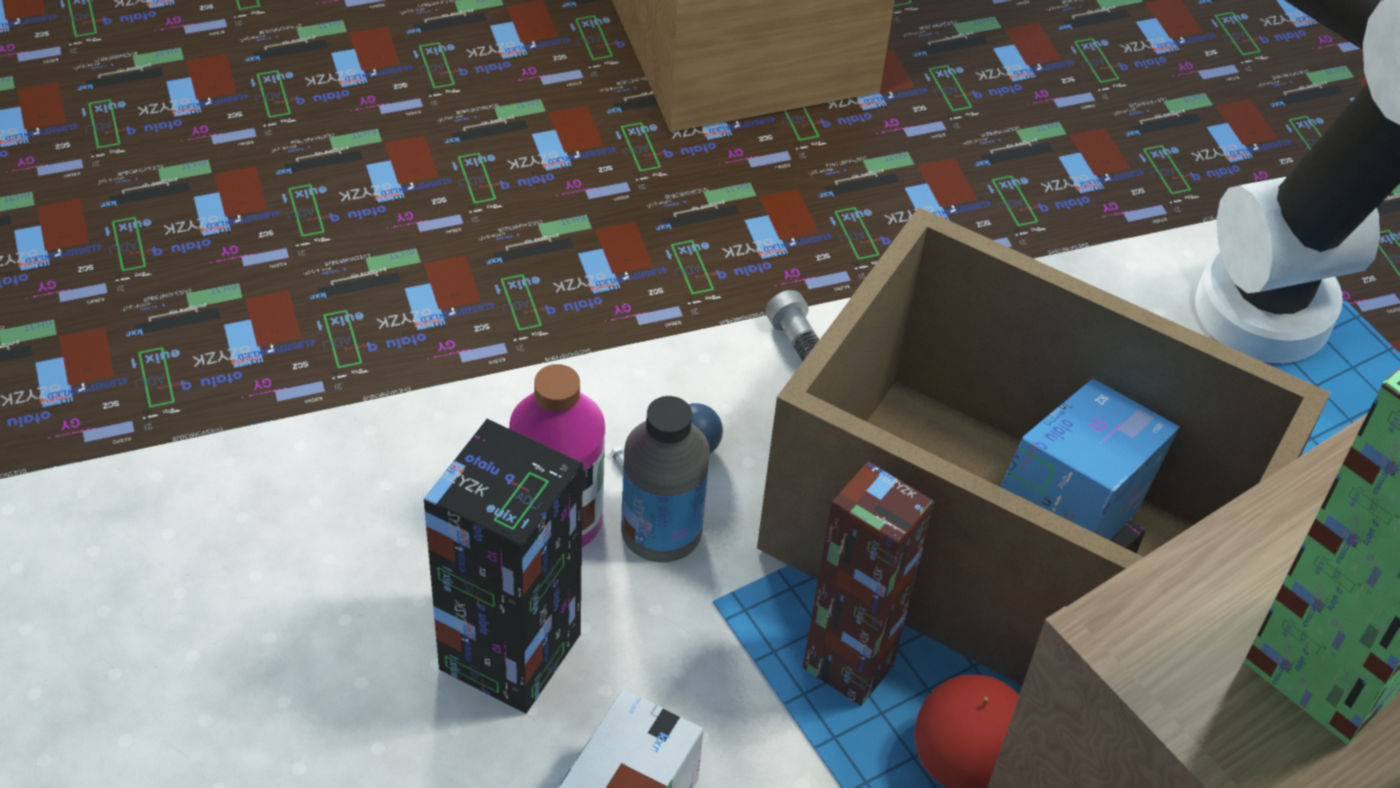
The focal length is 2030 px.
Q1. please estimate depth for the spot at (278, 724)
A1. 132 centimeters

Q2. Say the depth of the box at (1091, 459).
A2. 131 centimeters

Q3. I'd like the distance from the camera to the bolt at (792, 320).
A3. 153 centimeters

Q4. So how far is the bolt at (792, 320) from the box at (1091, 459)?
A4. 30 centimeters

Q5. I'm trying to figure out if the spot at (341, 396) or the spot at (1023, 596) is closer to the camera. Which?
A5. the spot at (1023, 596)

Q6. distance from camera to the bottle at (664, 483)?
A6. 134 centimeters

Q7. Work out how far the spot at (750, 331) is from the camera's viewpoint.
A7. 155 centimeters

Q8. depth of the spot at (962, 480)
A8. 126 centimeters

